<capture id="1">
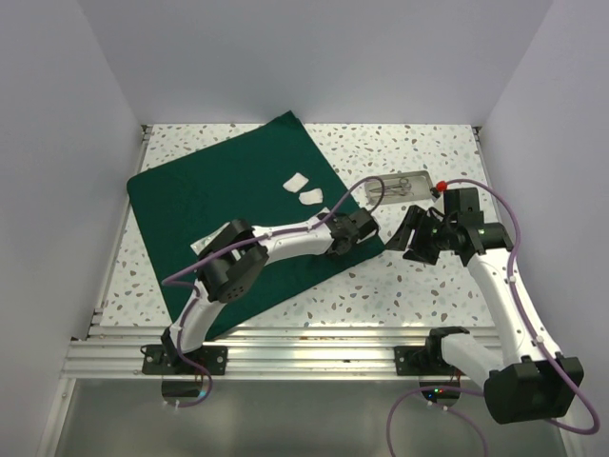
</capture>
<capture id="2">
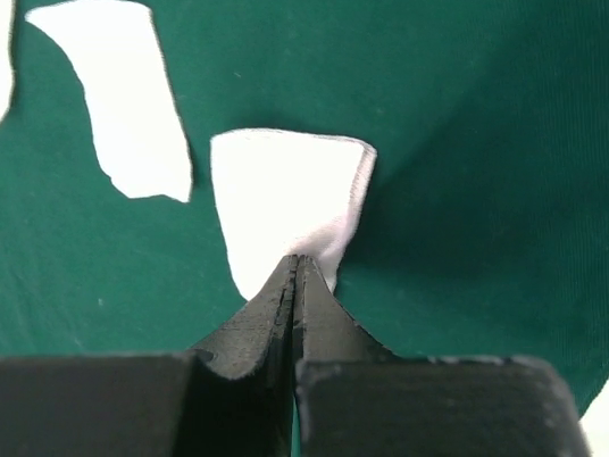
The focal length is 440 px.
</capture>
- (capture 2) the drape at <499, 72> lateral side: right
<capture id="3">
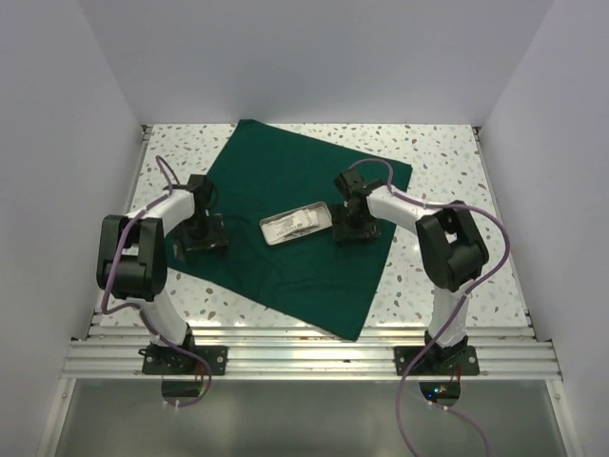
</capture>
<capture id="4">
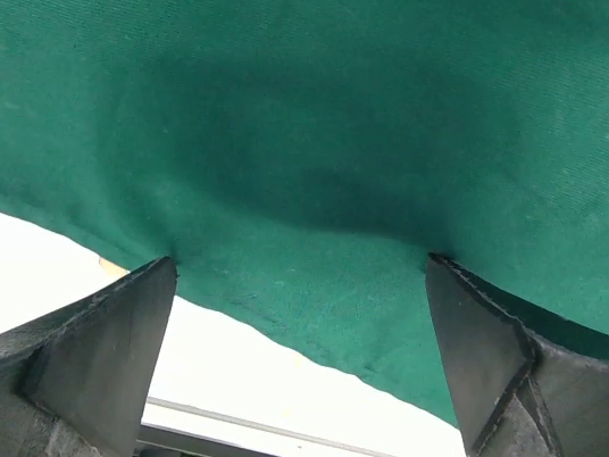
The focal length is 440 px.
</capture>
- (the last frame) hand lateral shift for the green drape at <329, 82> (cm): 1 to the right
